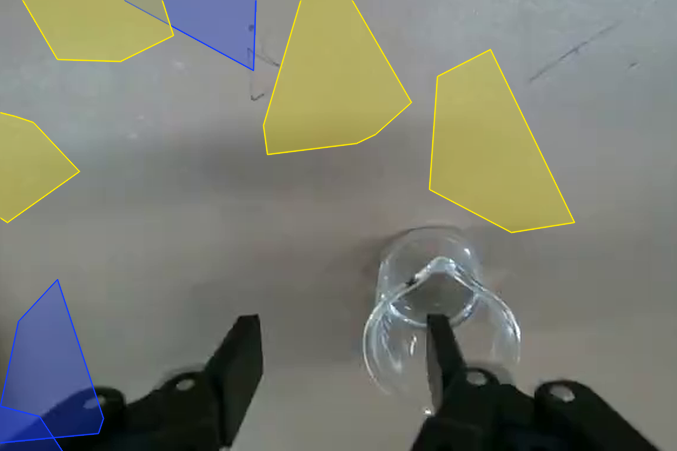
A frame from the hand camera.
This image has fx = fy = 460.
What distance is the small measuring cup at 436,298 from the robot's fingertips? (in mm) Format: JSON {"result_mm": 58}
